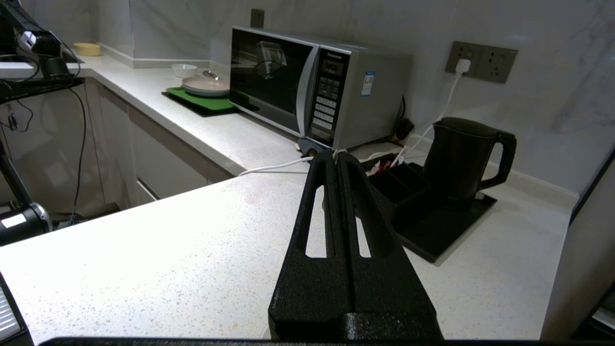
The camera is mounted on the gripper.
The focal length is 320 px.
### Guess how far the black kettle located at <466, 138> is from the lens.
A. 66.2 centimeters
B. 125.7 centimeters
A

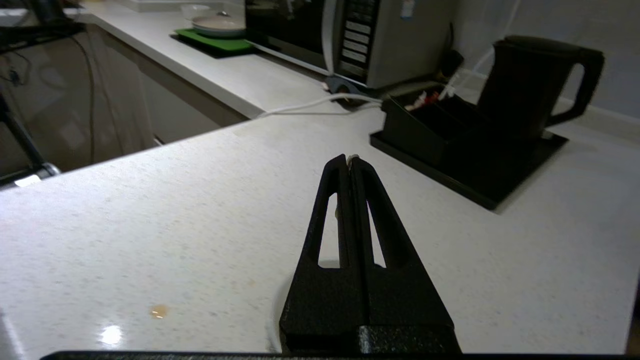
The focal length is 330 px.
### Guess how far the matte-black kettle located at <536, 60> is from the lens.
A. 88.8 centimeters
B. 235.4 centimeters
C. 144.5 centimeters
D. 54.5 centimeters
D

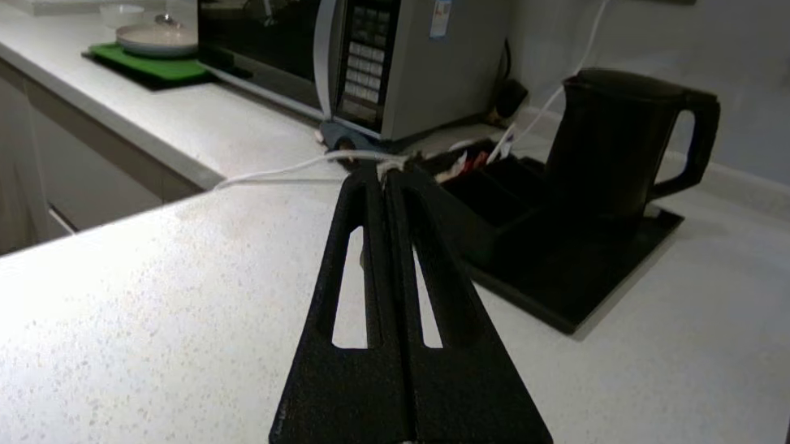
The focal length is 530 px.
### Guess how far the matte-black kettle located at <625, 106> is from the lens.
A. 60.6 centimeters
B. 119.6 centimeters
A

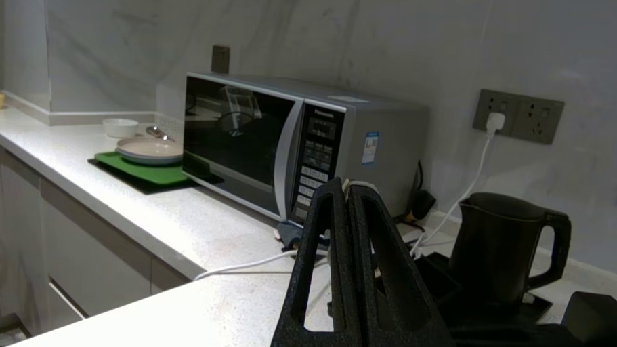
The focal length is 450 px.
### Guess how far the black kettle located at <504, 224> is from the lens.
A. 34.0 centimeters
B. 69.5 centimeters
B

